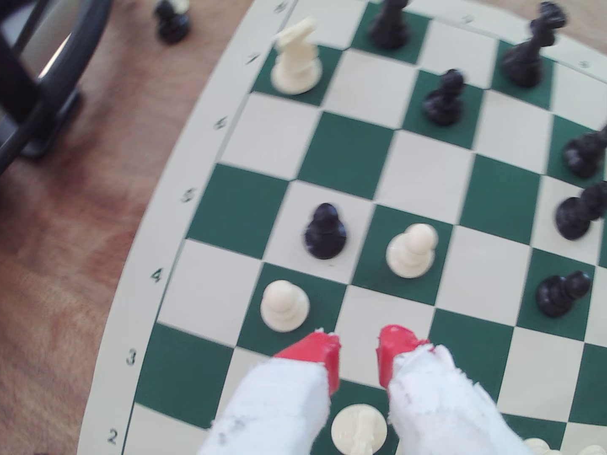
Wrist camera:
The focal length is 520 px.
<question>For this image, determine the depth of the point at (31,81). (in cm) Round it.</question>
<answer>About 21 cm.</answer>
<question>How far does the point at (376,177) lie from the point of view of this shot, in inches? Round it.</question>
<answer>About 9 in.</answer>
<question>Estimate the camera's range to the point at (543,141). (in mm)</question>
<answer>About 227 mm.</answer>
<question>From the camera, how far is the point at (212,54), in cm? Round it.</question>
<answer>About 25 cm.</answer>
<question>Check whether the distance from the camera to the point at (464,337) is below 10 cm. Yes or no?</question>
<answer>No.</answer>
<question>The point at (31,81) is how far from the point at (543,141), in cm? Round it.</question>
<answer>About 25 cm.</answer>
